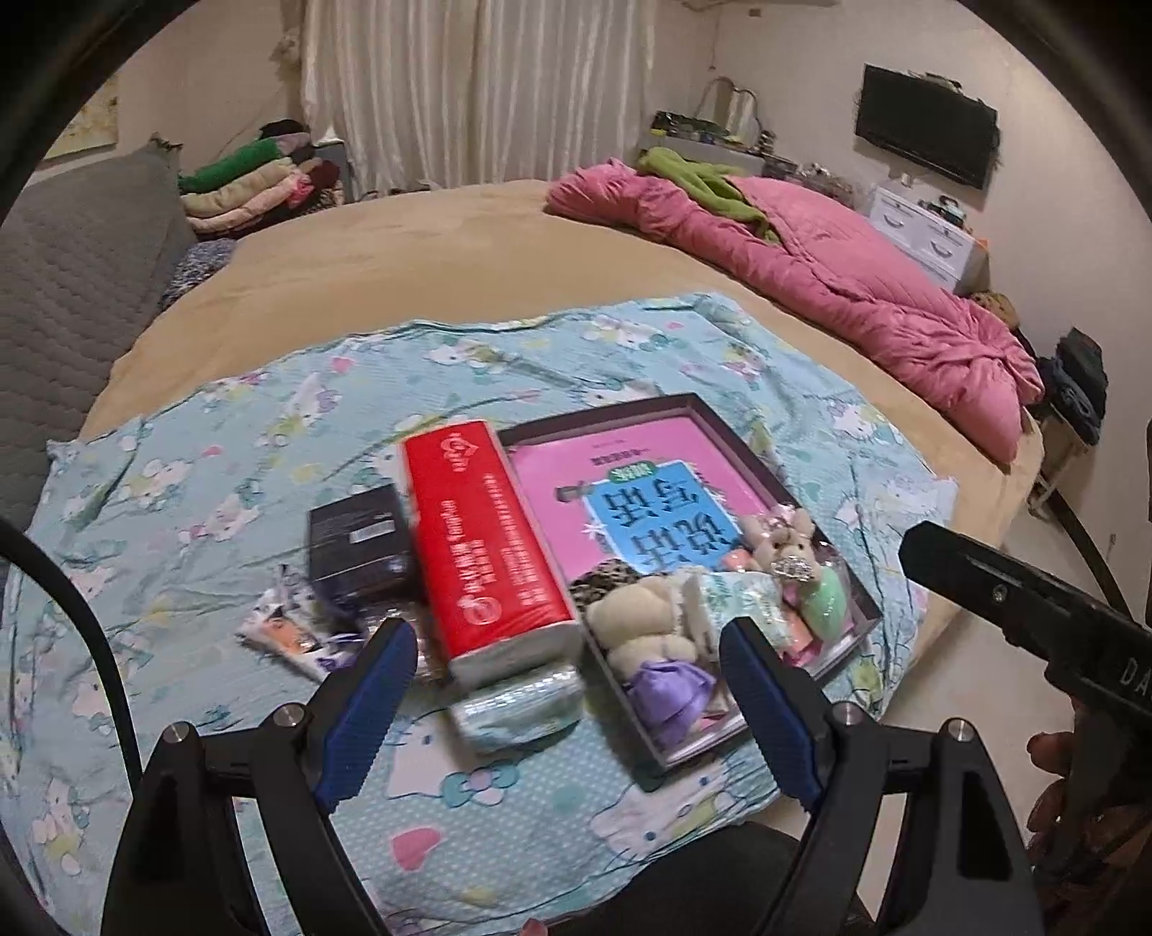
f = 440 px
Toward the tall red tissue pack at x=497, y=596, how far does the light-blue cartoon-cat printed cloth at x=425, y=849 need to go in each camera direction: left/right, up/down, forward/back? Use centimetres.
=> right: 4.9cm, up: 16.0cm, forward: 3.4cm
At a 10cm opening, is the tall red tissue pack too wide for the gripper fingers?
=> no
